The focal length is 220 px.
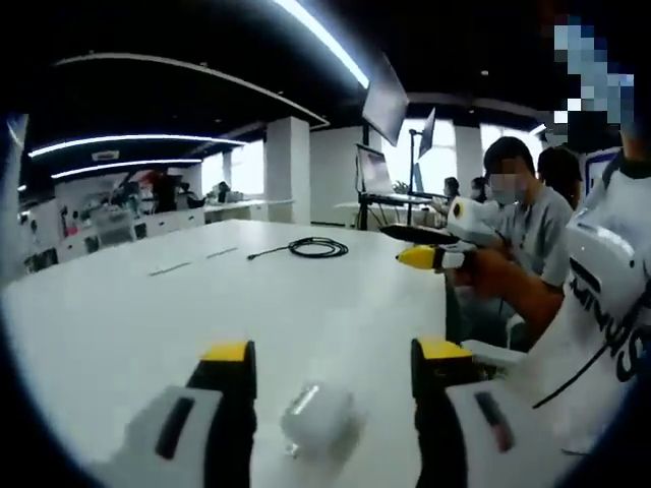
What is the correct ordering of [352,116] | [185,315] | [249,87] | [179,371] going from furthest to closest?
[352,116], [249,87], [185,315], [179,371]

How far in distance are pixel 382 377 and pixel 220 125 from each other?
5.242m

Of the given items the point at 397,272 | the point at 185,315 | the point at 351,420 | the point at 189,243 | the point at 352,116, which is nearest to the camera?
the point at 351,420

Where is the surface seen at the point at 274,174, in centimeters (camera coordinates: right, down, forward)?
(-97.0, -119.7, 348.6)

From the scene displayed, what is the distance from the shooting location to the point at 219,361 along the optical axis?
0.080 m

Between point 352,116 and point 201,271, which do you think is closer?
point 201,271

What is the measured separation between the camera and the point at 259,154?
4.418 meters

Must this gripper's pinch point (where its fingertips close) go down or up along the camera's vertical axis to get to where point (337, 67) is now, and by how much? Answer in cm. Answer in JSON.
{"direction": "up", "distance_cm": 262.7}

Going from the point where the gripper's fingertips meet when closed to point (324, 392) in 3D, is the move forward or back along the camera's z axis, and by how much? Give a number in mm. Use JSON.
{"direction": "forward", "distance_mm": 27}

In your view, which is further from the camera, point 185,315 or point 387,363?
point 185,315

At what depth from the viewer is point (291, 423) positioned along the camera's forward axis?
12.1cm

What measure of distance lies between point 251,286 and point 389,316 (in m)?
0.215

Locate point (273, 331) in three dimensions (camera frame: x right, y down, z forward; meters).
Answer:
(-0.066, 0.102, 0.228)

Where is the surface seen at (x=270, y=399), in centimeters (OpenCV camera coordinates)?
(-5.1, 13.2, 14.2)

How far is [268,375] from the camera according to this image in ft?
0.549

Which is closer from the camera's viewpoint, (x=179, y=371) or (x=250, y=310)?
(x=179, y=371)

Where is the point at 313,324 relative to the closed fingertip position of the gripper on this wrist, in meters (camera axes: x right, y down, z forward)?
(-0.017, 0.045, 0.117)

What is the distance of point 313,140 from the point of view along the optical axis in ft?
13.862

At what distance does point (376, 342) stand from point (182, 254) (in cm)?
50.6

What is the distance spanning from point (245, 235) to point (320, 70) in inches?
123.91

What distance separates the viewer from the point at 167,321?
22.3 centimetres

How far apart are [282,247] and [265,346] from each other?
296mm

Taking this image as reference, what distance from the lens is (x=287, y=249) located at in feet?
1.558

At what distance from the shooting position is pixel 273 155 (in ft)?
11.173

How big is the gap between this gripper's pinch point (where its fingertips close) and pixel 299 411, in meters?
0.087

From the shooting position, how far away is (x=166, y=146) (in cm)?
384.0

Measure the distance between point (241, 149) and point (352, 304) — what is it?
17.804 feet
